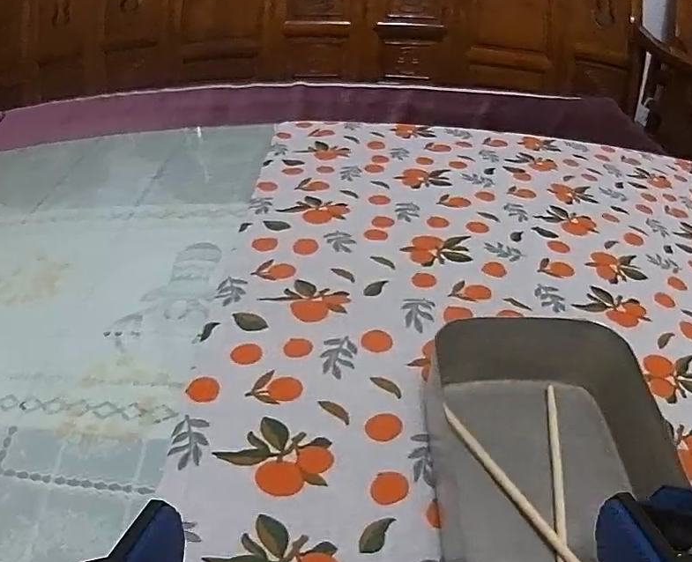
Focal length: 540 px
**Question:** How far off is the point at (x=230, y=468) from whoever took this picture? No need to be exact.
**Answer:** 29 cm.

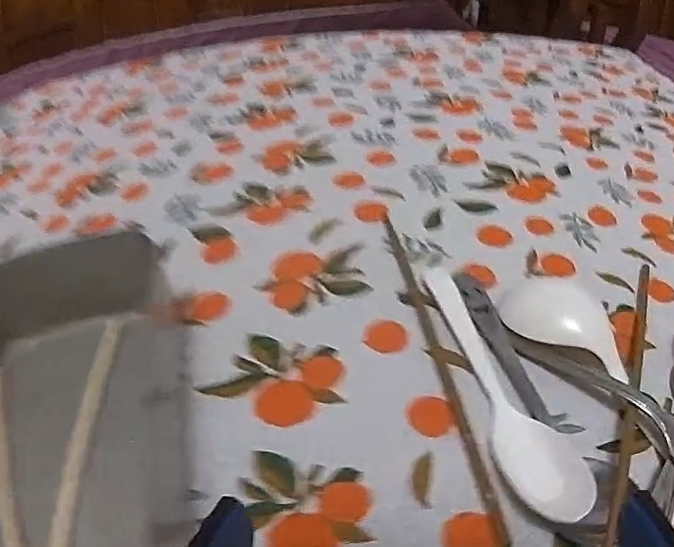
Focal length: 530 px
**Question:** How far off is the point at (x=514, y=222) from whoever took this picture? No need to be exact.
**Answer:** 32 cm.

